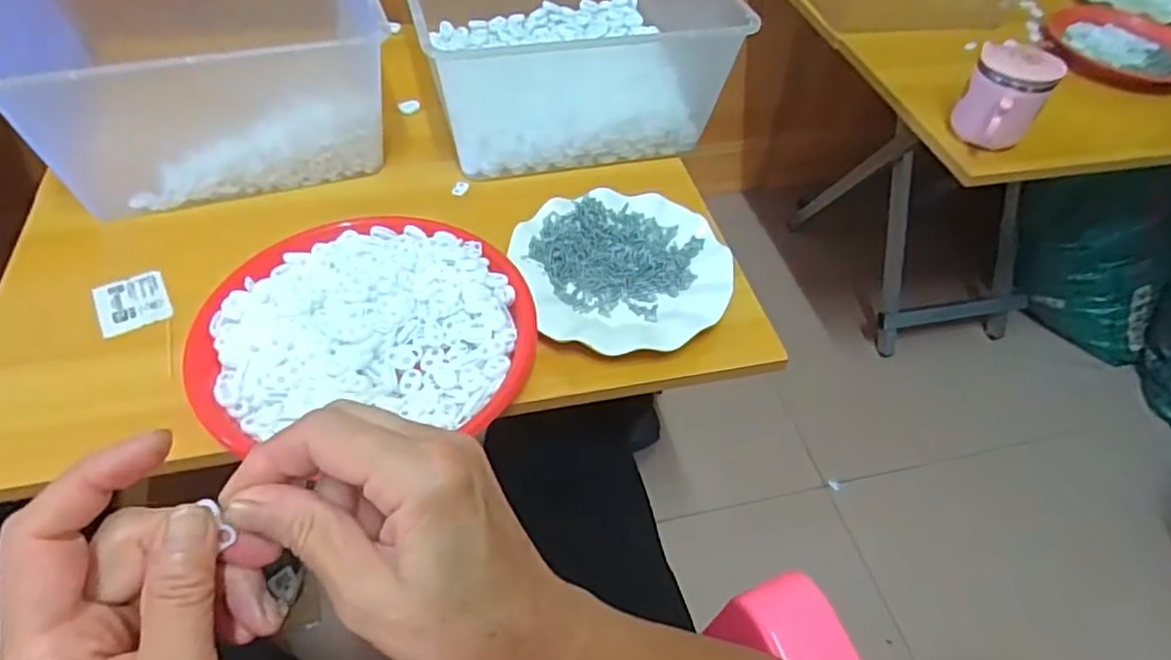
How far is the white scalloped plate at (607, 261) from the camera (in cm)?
56.7
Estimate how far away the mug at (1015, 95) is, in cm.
71.6
